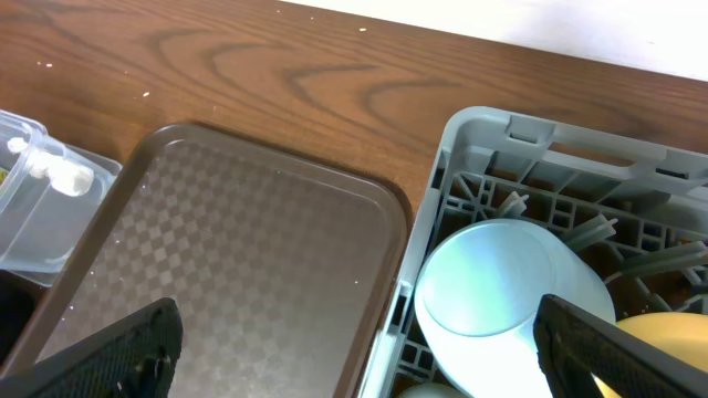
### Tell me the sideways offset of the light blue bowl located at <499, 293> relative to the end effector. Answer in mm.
right: 84 millimetres

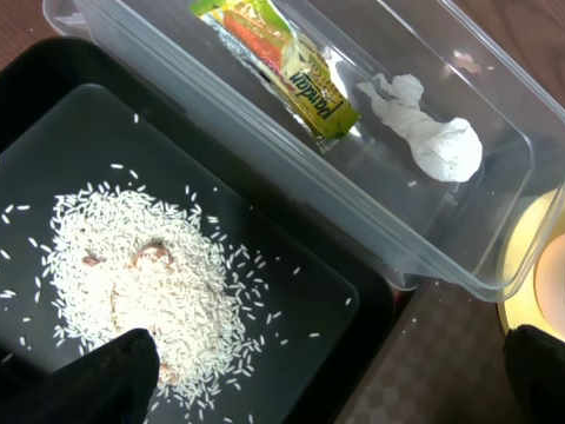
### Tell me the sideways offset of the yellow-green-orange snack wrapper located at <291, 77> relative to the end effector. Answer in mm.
left: 27 millimetres

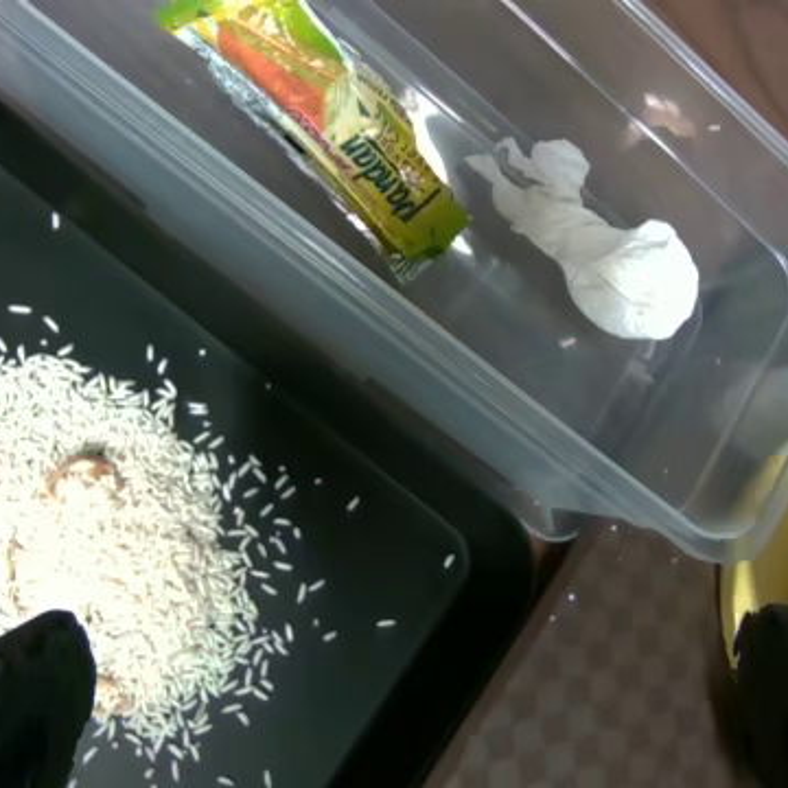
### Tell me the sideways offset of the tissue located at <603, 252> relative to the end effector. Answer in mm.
right: 77 millimetres

